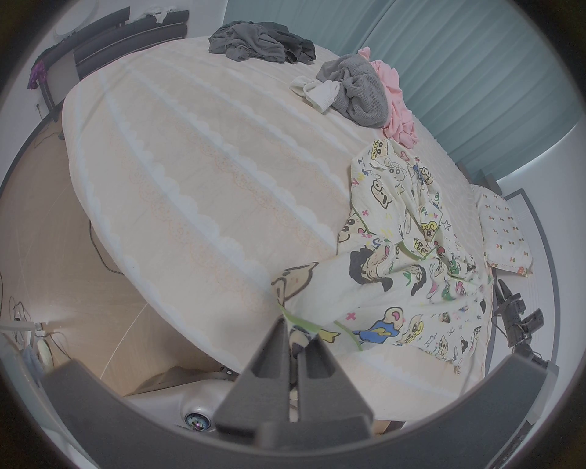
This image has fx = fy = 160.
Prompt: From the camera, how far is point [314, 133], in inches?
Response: I'd estimate 8.8 inches.

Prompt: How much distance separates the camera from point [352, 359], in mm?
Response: The camera is 132 millimetres from point [352, 359].

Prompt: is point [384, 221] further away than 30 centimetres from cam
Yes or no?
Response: no

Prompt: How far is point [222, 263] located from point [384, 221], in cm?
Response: About 19.0 centimetres, straight-line.

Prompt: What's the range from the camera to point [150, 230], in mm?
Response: Around 110 millimetres.

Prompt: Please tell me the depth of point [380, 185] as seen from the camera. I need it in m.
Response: Roughly 0.201 metres from the viewpoint.

